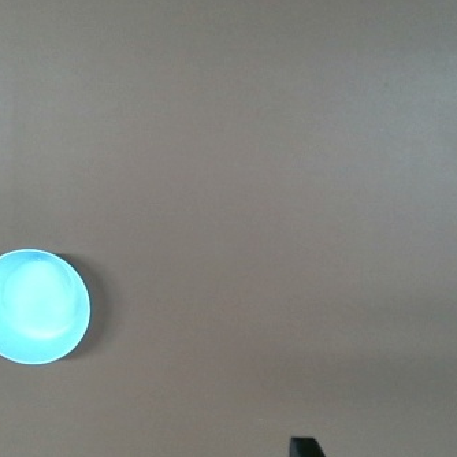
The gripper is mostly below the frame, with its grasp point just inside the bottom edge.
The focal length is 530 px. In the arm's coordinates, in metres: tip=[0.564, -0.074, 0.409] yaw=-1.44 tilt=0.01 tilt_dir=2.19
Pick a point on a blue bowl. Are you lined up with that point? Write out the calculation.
Blue bowl: pixel (29, 303)
Spot straight below the gripper: (164, 266)
Offset right in the image ≈ -0.147 m
Offset up in the image ≈ -0.040 m
Image right, in the arm's axes = (cos(yaw), sin(yaw)) = (cos(-1.44), sin(-1.44)) = (0.130, -0.991)
Image up, in the arm's axes = (-sin(yaw), cos(yaw)) = (0.991, 0.130)
Move = offset right × image right + offset up × image up = -0.147 × (0.130, -0.991) + (-0.040) × (0.991, 0.130) = (-0.059, 0.140) m
Target = tip + move = (0.564, -0.074) + (-0.059, 0.140) = (0.505, 0.066) m
Distance to move = √((-0.059)² + 0.140²) = 0.152 m
Lined up (within 0.02 m)? 0.152 ≥ 0.02, so no
